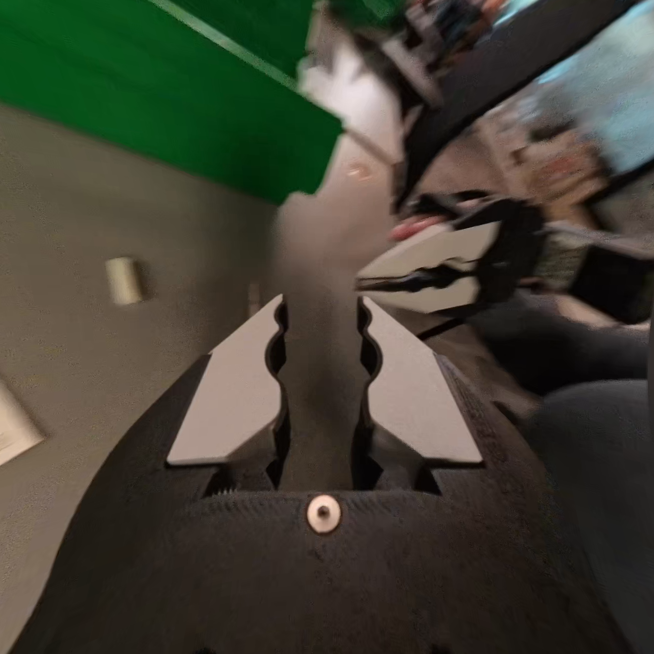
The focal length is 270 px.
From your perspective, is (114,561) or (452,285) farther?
(452,285)

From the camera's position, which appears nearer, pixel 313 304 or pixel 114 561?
pixel 114 561

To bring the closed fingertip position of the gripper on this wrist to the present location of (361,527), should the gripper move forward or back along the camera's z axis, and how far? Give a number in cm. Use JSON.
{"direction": "back", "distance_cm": 10.4}

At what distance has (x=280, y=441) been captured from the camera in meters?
0.072

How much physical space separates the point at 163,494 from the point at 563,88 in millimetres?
6414

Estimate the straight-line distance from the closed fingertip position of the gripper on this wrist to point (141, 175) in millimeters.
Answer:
179

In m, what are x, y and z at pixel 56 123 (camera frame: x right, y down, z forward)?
(-0.184, -0.138, 0.186)

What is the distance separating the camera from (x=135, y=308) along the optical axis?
0.169m

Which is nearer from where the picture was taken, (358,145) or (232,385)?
(232,385)

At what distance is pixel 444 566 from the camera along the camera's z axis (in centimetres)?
4.4

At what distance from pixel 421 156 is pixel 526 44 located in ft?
1.103

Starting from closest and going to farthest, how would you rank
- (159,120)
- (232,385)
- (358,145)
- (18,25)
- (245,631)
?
(245,631) < (232,385) < (18,25) < (159,120) < (358,145)

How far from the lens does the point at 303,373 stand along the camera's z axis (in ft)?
0.707

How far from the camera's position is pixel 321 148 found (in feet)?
0.698

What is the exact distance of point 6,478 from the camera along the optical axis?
0.385 ft

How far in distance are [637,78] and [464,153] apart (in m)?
2.327

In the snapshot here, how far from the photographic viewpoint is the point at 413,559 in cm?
4.5

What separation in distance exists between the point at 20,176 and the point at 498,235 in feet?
1.016

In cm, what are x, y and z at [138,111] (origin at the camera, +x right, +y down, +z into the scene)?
(-12.5, -14.2, 18.1)

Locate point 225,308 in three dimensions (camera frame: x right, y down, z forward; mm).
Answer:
(-74, -14, 201)

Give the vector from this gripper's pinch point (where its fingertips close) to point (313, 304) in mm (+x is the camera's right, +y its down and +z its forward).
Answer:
(-13, -5, 96)

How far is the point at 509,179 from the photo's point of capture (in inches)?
158.05

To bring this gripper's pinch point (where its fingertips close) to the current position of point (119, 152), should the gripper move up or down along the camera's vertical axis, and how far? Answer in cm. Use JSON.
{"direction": "up", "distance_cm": 11.4}

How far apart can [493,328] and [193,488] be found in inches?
14.84

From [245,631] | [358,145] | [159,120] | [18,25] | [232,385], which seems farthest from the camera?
[358,145]

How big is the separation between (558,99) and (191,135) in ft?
20.270

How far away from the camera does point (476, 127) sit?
4177mm
